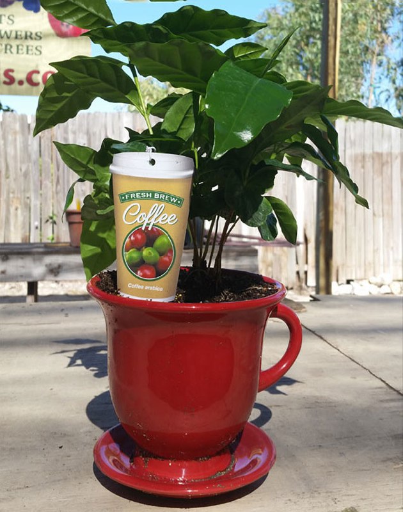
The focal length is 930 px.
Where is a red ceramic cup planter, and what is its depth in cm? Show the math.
Location: (189, 392)
Edges: (164, 493), (210, 303)
Apparent size = √((210 - 164)² + (493 - 303)²) = 195 px
Physical size ≈ 17.8 cm
Depth = focal length · physical size / apparent size = 930 · 17.8 / 195 = 84.9 cm
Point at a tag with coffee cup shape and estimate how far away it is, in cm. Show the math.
Location: (150, 222)
Edges: (147, 299), (153, 153)
Apparent size = √((153 - 147)² + (299 - 153)²) = 146 px
Physical size ≈ 12.5 cm
Depth = focal length · physical size / apparent size = 930 · 12.5 / 146 = 79.6 cm
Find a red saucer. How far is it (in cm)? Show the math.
Location: (186, 472)
Edges: (98, 465), (272, 465)
Apparent size = 272 - 98 = 174 px
Physical size ≈ 16.3 cm
Depth = focal length · physical size / apparent size = 930 · 16.3 / 174 = 87.1 cm
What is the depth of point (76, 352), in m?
1.286
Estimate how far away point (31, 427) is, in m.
1.001
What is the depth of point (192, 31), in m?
0.852
